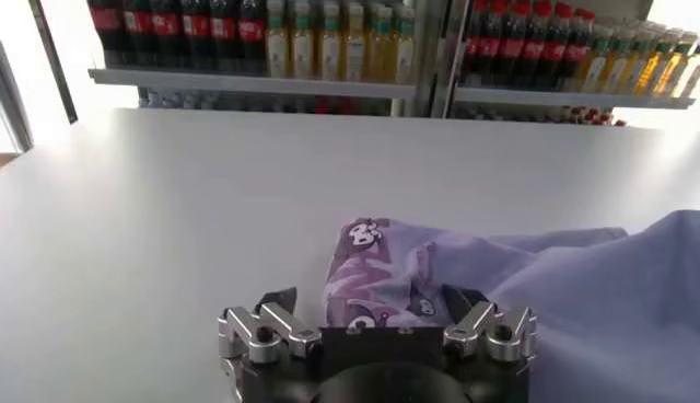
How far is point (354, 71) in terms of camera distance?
104.0cm

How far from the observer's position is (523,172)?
45.3 cm

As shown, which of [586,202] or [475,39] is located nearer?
[586,202]

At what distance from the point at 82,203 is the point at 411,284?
29.8 cm

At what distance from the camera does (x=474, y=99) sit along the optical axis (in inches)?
44.42

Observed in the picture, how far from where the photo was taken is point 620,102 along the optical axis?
3.914ft

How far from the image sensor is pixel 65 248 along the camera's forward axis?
27.2 cm

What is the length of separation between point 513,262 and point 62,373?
0.297m

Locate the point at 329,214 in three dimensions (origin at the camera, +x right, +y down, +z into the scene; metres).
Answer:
(-0.019, 0.006, 0.341)

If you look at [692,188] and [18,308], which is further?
[692,188]

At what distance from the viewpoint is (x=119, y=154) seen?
0.402m

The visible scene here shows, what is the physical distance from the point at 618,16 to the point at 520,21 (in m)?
0.699

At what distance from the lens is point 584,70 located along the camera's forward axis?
3.727ft

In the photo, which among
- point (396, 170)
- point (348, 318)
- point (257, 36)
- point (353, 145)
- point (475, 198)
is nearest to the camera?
point (348, 318)

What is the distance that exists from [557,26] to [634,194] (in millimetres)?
855

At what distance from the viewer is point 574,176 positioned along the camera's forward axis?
17.97 inches

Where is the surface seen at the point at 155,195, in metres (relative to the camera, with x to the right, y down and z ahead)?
(-0.185, -0.011, 0.342)

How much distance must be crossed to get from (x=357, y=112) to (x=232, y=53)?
0.449 m

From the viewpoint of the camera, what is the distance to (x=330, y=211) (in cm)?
34.4

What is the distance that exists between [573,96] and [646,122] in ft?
1.809

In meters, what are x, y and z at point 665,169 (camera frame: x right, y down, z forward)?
(0.446, -0.054, 0.505)

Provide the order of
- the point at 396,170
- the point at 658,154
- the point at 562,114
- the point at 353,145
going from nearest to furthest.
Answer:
the point at 396,170, the point at 353,145, the point at 658,154, the point at 562,114

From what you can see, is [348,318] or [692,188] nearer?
[348,318]
